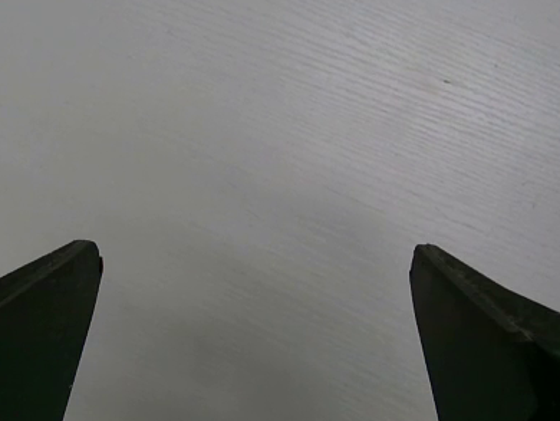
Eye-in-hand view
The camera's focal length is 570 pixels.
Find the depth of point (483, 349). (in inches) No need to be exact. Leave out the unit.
4
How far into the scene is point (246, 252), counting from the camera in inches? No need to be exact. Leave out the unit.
11
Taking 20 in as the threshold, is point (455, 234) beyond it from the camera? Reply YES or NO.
NO
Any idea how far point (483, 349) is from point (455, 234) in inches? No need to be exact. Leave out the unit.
8
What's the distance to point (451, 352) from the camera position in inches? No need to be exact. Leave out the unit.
5
